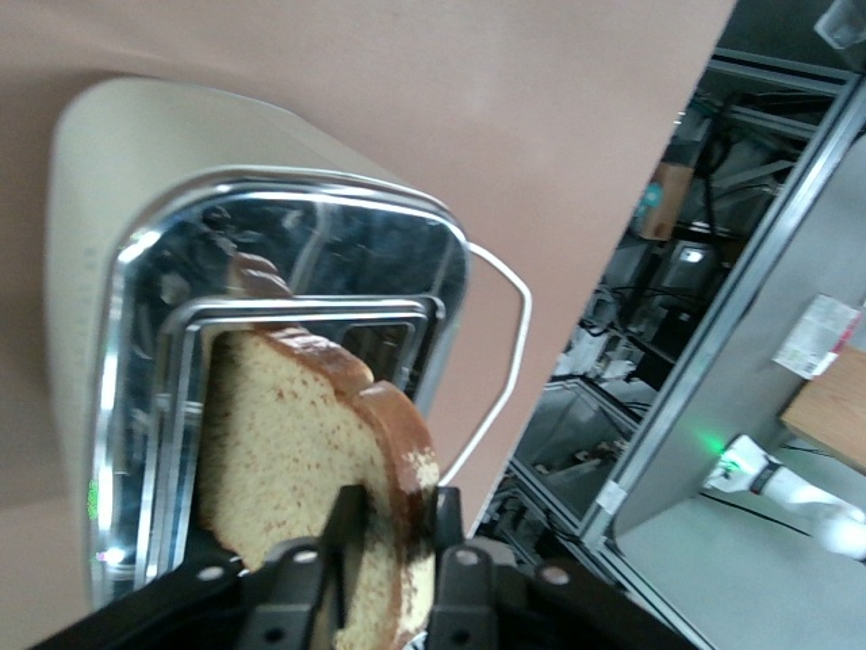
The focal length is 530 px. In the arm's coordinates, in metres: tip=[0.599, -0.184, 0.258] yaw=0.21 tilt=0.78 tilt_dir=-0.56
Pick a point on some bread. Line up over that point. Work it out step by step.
Bread: at (302, 425)
Where the gripper would land: (177, 228)
Error right in the picture ≈ -0.013 m (measured parallel to the ground, though from here the point appears right of the landing spot)
Error up in the picture ≈ 0.017 m (measured parallel to the ground, though from here the point appears below the landing spot)
Picture right, in the arm's axes = (cos(yaw), sin(yaw)) = (cos(0.21), sin(0.21)) = (0.978, 0.208)
Picture up, in the arm's axes = (-sin(yaw), cos(yaw)) = (-0.208, 0.978)
Move = error right × picture right + error up × picture up = -0.013 × (0.978, 0.208) + 0.017 × (-0.208, 0.978) = (-0.016, 0.014) m
Target = tip + move = (0.599, -0.184) + (-0.016, 0.014) = (0.583, -0.170) m
Length of the move = √((-0.016)² + 0.014²) = 0.021 m
Lined up to begin with (within 0.02 m)? 0.021 ≥ 0.02, so no
